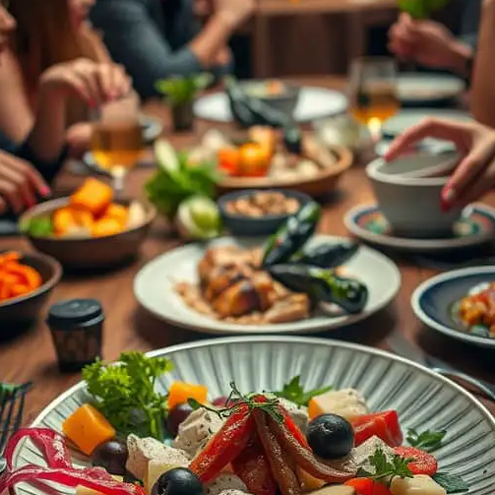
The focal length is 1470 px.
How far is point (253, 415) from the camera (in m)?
1.045
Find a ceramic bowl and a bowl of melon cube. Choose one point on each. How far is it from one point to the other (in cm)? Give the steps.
Ceramic bowl: at (89, 245), depth ≈ 148.0 cm
Bowl of melon cube: at (89, 226), depth ≈ 152.8 cm
Gap across the image ≈ 1.9 cm
Depth gap = 152.8 - 148.0 = 4.8 cm
Total distance = √(gap across the image² + depth gap²) = √(1.9² + 4.8²) = 5.2 cm
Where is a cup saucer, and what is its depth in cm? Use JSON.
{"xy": [458, 238], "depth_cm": 151.9}
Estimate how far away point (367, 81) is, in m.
1.923
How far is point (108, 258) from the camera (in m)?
1.498
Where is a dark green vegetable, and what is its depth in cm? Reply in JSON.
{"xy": [321, 285], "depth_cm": 134.3}
